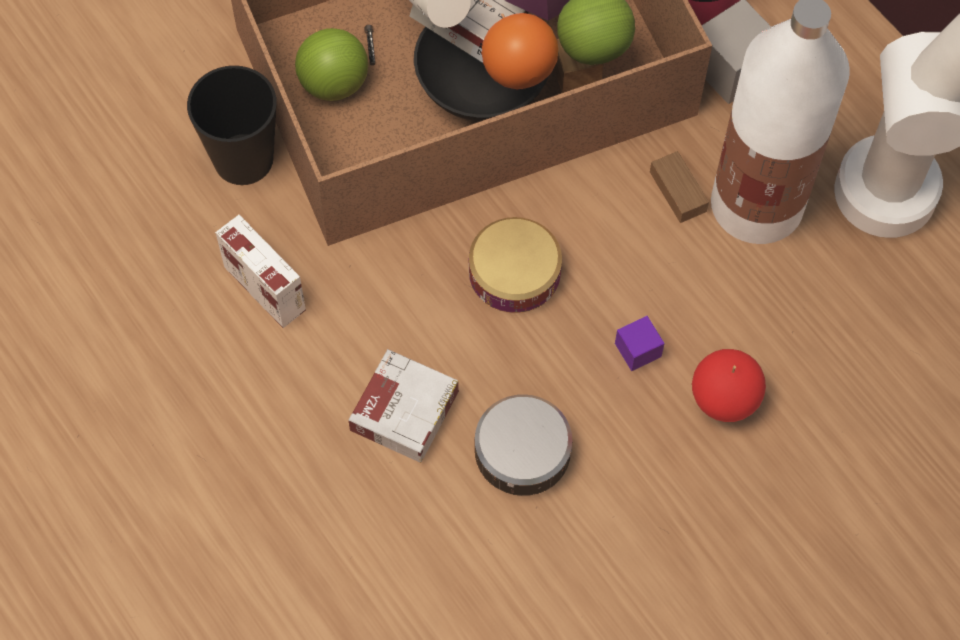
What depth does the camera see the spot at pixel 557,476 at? Approximately 1.63m.
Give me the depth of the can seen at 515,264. The depth is 1.70m.
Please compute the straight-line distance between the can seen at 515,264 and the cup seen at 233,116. 0.31m
